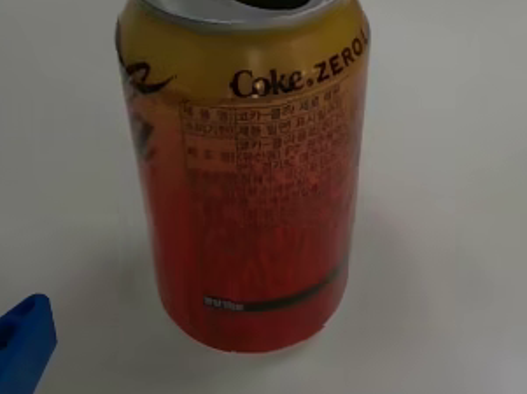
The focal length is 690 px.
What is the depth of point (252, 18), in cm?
15.9
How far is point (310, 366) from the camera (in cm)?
21.9
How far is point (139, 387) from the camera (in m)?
0.211
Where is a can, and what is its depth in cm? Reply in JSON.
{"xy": [244, 84], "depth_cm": 15.6}
